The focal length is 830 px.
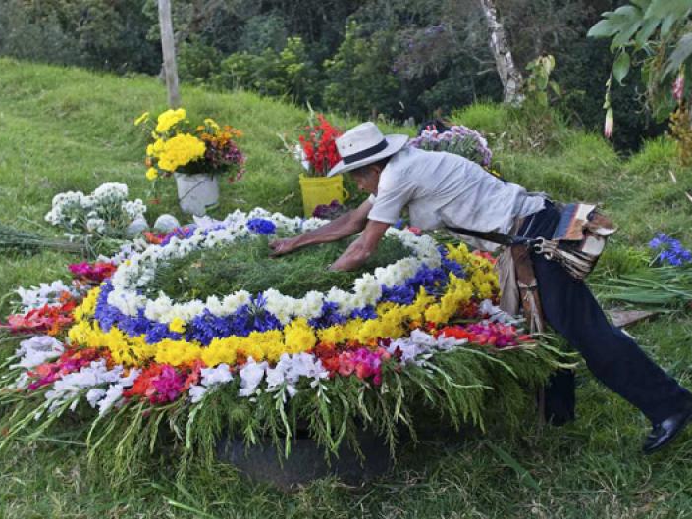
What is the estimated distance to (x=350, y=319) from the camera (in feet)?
11.3

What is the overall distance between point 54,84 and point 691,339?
385 inches

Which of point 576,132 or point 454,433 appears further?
point 576,132

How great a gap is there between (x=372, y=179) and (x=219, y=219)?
3398 mm

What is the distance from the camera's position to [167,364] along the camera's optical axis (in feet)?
10.9

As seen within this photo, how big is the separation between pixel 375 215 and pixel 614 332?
3.44 ft

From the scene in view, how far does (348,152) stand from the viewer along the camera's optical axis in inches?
133

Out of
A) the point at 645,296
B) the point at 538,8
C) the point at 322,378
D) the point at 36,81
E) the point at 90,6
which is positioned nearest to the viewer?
the point at 322,378

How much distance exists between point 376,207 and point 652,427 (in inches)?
59.6

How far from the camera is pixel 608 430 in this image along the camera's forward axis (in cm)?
357

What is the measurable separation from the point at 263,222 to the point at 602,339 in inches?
75.6

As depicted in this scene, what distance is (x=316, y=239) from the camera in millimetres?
3736

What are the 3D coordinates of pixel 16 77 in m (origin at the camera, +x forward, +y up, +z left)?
(12.12, 2.63, 4.77)

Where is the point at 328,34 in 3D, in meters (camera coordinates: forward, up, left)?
(19.25, 5.20, 0.41)

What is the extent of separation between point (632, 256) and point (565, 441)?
2255 millimetres

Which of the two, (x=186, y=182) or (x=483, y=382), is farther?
(x=186, y=182)

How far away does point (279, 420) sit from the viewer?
10.1 feet

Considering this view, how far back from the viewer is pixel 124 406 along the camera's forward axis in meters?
3.22

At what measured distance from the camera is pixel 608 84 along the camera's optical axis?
8.53ft

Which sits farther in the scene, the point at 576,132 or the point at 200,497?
the point at 576,132

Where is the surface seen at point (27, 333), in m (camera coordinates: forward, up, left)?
(4.15, -0.36, 1.58)

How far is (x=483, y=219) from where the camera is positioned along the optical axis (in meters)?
3.35

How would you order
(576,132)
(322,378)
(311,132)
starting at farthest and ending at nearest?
(576,132), (311,132), (322,378)
